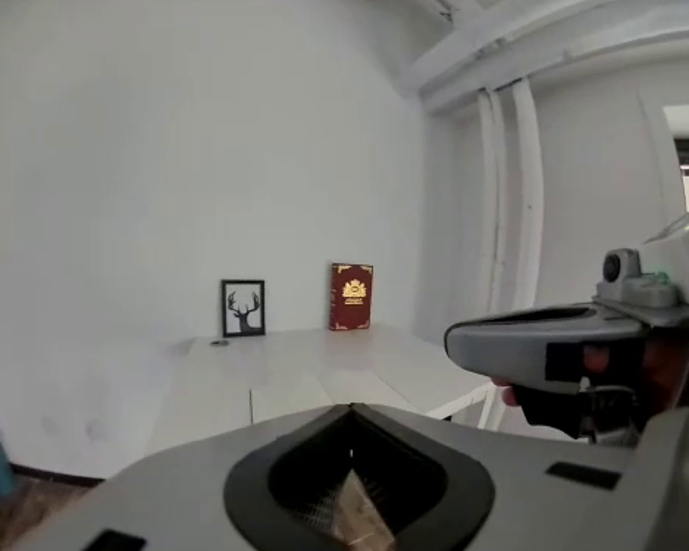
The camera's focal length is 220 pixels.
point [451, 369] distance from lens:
532 mm.
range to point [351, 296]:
890 mm.
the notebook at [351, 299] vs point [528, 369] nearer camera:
Point [528, 369].
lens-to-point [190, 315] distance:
653 mm.
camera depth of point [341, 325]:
876 mm.
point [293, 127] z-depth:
776 mm.
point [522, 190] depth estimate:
751 mm.
